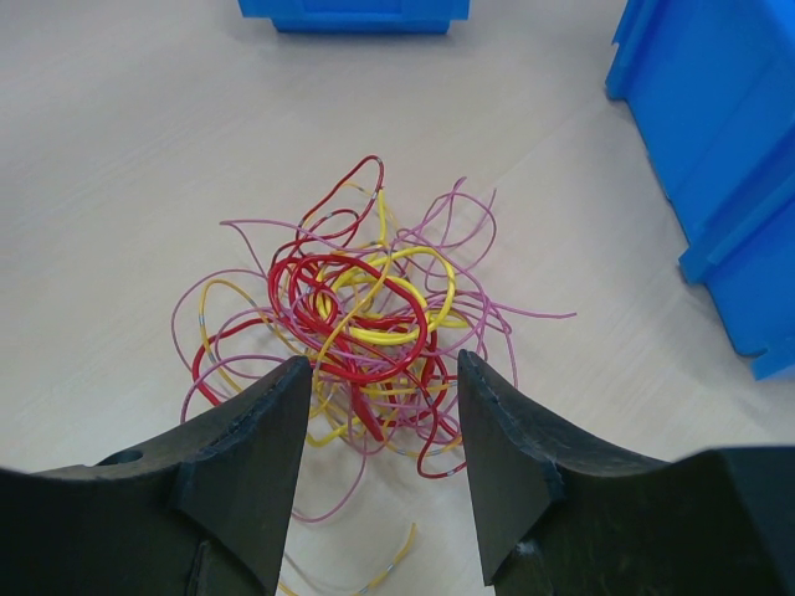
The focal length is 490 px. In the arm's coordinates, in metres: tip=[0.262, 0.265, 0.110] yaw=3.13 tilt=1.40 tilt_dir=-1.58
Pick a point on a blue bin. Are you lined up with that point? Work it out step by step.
Blue bin: pixel (404, 21)
Spot straight below the gripper: (394, 435)
Offset right in the picture: about 0.008 m
Offset up in the picture: about 0.269 m
Picture right, in the arm's axes = (cos(yaw), sin(yaw)) = (cos(3.13), sin(3.13)) = (-1.000, 0.012)
Picture up, in the arm's axes = (-sin(yaw), cos(yaw)) = (-0.012, -1.000)
Move = offset right * picture right + offset up * picture up = 0.008 * (-1.000, 0.012) + 0.269 * (-0.012, -1.000) = (-0.011, -0.269) m
New position = tip + move = (0.262, 0.265) + (-0.011, -0.269) = (0.251, -0.004) m
Distance to move = sqrt((-0.011)^2 + (-0.269)^2) = 0.269 m
Lined up (within 0.02 m)? 0.269 >= 0.02, so no
